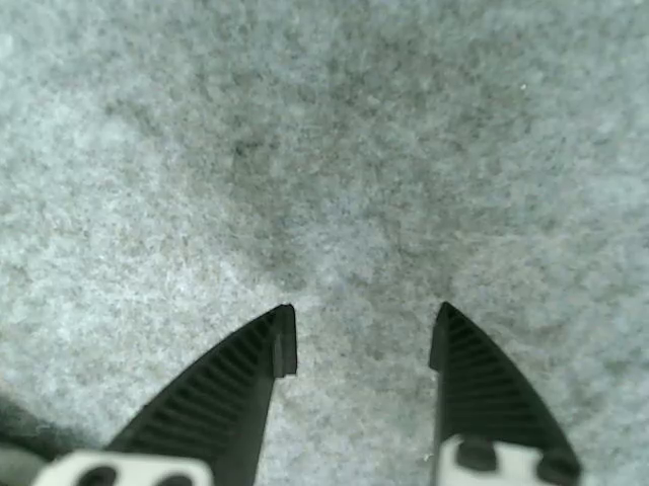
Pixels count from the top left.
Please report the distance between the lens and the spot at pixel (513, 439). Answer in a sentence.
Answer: From the lens, the spot at pixel (513, 439) is about 8.0 centimetres away.
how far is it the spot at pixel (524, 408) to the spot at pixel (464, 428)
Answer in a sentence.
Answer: The spot at pixel (524, 408) and the spot at pixel (464, 428) sit about 1.4 centimetres from each other.
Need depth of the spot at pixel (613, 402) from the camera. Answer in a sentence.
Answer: The range from the camera to the spot at pixel (613, 402) is 17.3 centimetres.
